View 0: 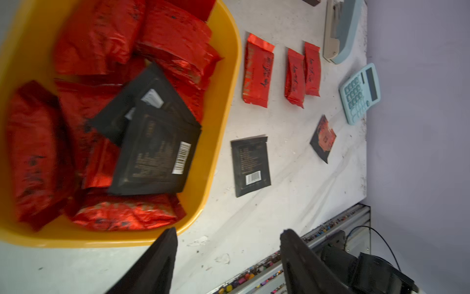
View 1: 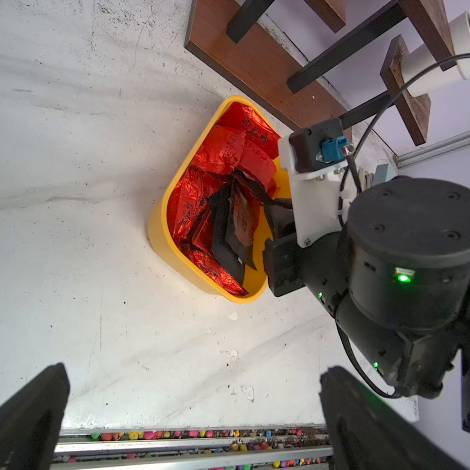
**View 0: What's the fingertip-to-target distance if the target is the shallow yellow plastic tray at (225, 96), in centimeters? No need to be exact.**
14

